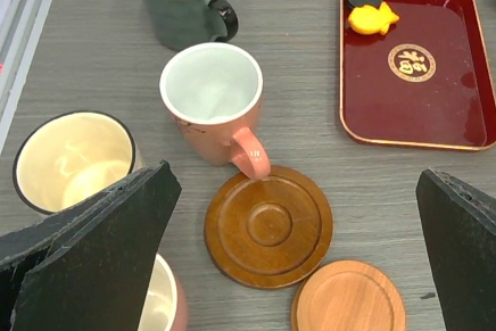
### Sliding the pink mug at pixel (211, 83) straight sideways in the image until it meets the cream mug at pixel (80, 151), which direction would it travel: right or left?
left

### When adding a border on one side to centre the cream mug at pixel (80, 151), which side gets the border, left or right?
left

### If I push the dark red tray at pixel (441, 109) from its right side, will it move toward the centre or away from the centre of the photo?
toward the centre

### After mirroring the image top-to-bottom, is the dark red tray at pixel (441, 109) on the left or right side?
right

